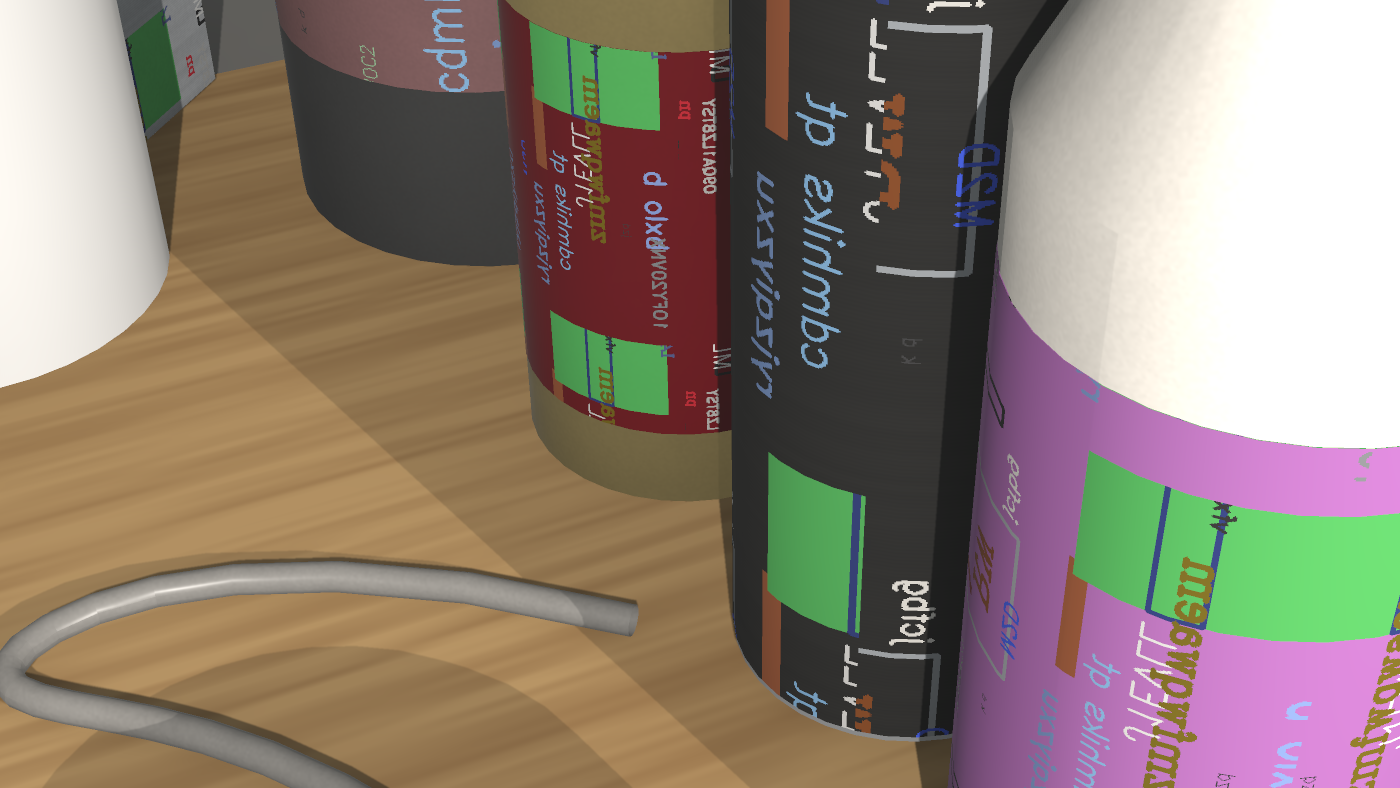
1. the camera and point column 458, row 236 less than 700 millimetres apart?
Yes.
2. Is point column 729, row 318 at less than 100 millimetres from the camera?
No.
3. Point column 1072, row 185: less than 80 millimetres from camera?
No.
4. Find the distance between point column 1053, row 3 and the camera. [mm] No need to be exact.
Approximately 232 millimetres.
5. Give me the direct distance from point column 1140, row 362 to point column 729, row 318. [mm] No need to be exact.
Approximately 139 millimetres.
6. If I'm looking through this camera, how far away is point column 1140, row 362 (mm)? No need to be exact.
Approximately 198 millimetres.
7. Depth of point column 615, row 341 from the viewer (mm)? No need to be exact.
Approximately 336 millimetres.
